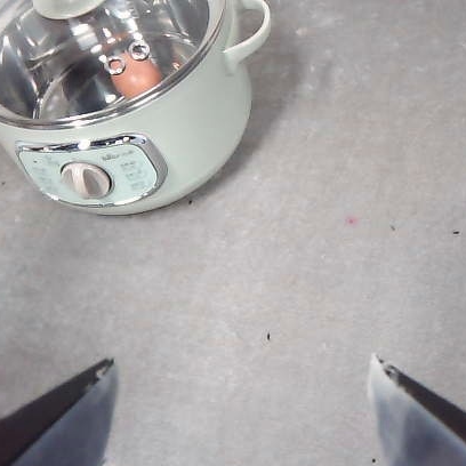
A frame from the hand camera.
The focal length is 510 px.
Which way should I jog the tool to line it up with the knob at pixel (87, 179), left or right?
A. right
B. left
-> B. left
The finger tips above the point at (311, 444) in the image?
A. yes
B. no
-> A. yes
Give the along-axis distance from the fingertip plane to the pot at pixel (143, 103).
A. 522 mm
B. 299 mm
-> B. 299 mm
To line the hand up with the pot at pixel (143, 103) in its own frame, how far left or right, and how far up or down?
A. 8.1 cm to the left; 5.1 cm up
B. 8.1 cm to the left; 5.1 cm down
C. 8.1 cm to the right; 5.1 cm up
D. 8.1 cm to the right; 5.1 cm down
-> A. 8.1 cm to the left; 5.1 cm up
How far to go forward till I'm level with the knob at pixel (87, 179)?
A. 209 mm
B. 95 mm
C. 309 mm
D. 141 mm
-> C. 309 mm
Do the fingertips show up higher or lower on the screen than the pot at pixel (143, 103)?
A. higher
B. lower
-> B. lower
